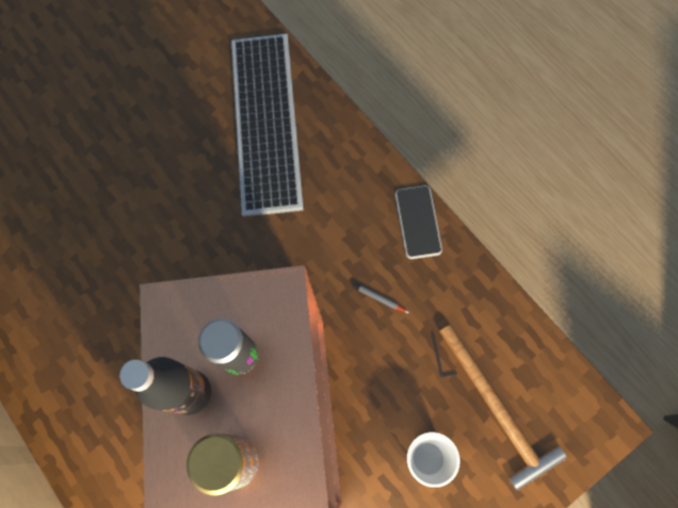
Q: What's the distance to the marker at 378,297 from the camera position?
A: 1.38 m
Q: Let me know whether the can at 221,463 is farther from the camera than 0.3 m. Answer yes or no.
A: yes
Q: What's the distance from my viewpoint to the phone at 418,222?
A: 1.42 m
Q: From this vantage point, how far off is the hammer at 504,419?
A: 1.29 m
